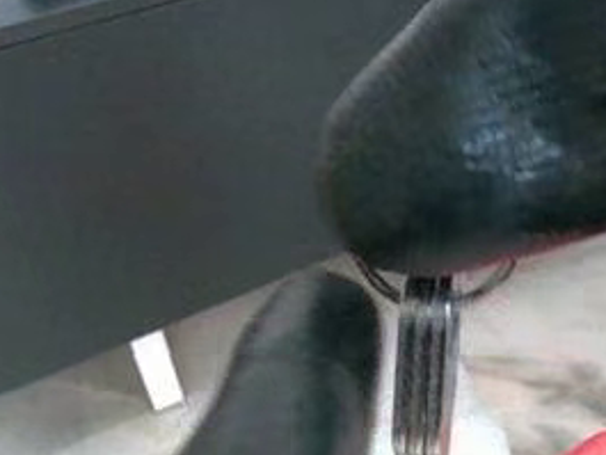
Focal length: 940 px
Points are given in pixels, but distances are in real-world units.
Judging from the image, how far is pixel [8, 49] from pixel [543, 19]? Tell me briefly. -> Going straight from pixel [8, 49] to pixel [543, 19] covers 71.7 cm.
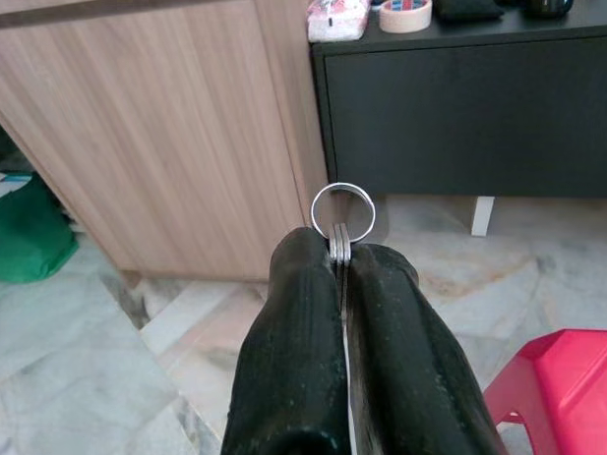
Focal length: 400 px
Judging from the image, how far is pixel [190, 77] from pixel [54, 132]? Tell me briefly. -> Going straight from pixel [190, 77] to pixel [54, 132] covers 34.5 cm.
